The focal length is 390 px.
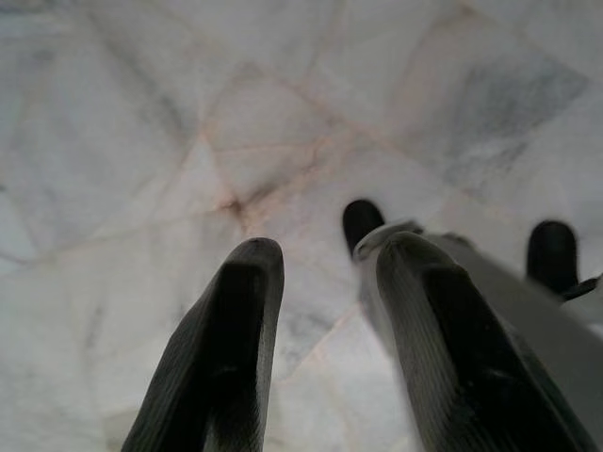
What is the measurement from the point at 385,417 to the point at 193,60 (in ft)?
2.351

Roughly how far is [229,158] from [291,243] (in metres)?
0.185

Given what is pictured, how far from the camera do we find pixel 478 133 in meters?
0.629

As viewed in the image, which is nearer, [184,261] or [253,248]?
[253,248]

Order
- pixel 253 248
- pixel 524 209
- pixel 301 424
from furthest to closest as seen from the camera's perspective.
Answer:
pixel 301 424
pixel 524 209
pixel 253 248

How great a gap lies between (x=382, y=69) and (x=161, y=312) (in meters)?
0.581

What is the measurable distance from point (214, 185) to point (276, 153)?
0.125m

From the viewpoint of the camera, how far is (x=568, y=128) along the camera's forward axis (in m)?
0.614

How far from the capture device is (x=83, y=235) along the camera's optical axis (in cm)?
71.7

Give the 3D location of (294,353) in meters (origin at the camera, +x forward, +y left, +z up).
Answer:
(0.683, 0.017, -0.229)

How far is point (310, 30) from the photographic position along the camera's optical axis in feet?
2.135

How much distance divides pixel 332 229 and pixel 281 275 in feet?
1.850

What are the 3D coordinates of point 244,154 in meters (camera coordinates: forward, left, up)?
(0.673, 0.104, 0.123)

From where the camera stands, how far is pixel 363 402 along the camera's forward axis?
2.216ft

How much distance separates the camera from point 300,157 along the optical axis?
0.662 m

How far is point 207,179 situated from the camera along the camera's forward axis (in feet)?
2.238

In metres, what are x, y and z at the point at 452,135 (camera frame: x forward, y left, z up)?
(0.633, -0.246, 0.149)

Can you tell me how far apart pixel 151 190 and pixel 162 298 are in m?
0.197

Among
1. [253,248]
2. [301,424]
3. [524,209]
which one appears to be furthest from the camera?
[301,424]

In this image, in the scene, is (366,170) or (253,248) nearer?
(253,248)

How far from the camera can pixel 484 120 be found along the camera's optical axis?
2.057 ft

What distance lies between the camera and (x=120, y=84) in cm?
69.7

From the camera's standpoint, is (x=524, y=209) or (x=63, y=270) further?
(x=63, y=270)
